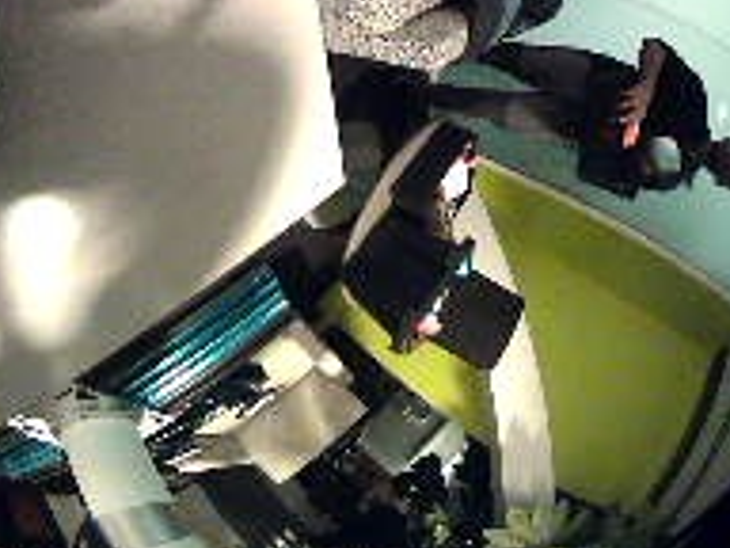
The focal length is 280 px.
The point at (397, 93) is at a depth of 1.35 m.
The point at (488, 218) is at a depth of 1.75 m.
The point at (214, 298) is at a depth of 0.27 m.
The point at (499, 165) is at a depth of 1.74 m.
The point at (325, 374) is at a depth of 1.57 m.
